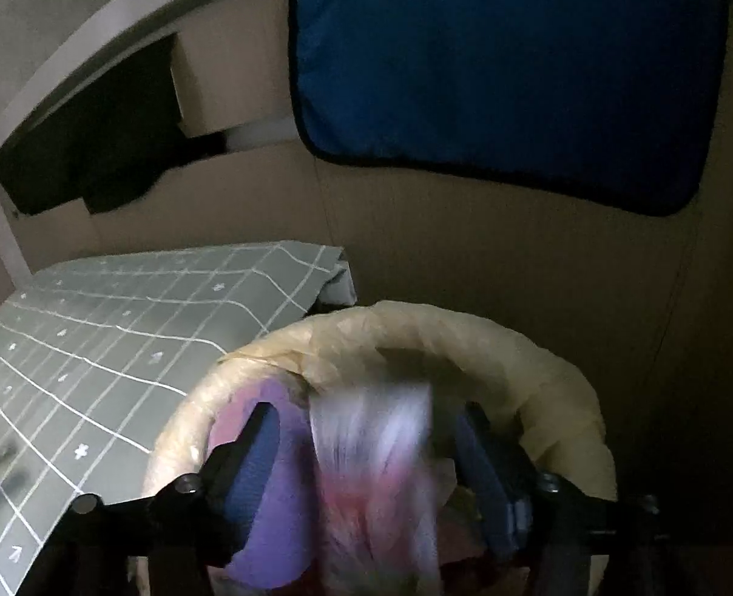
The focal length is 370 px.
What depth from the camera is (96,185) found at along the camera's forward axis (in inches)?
16.84

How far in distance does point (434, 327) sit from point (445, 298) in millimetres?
167

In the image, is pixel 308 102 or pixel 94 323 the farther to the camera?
pixel 94 323

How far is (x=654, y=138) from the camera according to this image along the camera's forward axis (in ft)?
0.705

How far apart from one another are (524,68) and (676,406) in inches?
16.62

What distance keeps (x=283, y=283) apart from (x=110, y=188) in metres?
0.327

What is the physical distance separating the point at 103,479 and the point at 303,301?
9.38 inches

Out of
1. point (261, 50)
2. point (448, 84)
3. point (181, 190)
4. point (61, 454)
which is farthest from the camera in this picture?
point (181, 190)

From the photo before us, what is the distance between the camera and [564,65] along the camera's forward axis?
0.213 meters

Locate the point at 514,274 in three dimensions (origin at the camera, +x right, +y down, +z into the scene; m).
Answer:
(0.141, -0.023, 0.337)

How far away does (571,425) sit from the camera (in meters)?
0.148

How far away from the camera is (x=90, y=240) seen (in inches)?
20.47

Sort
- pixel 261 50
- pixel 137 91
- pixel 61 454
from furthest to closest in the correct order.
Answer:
1. pixel 137 91
2. pixel 261 50
3. pixel 61 454

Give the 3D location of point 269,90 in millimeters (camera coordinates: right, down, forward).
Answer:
(-90, -194, 303)

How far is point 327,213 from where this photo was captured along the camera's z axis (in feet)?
1.198

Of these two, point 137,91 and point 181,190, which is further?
point 181,190

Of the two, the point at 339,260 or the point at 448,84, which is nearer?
the point at 448,84

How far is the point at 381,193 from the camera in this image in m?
0.336

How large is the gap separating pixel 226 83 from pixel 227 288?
20.6 cm

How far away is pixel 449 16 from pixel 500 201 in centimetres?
16.4

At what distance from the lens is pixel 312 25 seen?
0.810ft

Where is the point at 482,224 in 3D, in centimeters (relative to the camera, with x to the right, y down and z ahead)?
(10.4, -6.7, 32.1)

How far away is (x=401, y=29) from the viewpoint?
235 mm
